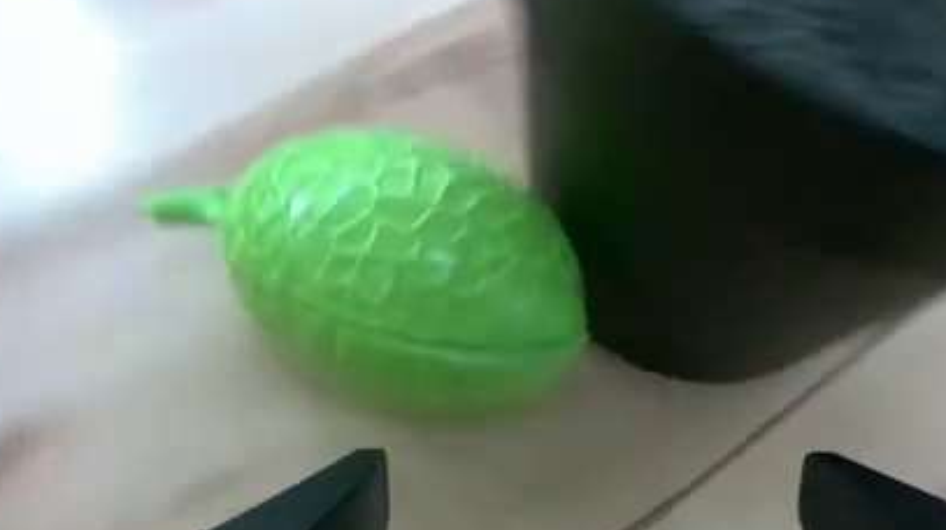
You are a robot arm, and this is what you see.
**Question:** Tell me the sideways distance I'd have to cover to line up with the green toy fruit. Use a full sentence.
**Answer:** Compared with the fingertips, the green toy fruit sits off to the side by 0.034 m left.

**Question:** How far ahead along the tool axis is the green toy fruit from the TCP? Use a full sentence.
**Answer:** Counting only the direction the gripper points, the green toy fruit is ahead of the jaw tips by 0.040 m.

